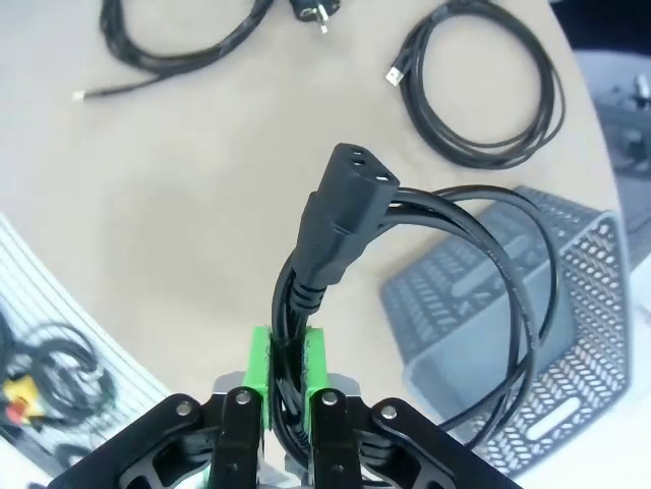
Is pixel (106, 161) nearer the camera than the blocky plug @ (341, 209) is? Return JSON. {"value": false}
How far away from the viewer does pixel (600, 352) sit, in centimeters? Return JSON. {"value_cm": 39.0}
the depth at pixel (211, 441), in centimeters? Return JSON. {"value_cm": 9.2}
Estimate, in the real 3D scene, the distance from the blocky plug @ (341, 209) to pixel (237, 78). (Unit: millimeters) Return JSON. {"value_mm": 236}
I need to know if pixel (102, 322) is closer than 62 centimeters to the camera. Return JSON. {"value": true}
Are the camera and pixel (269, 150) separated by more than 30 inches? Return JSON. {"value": false}
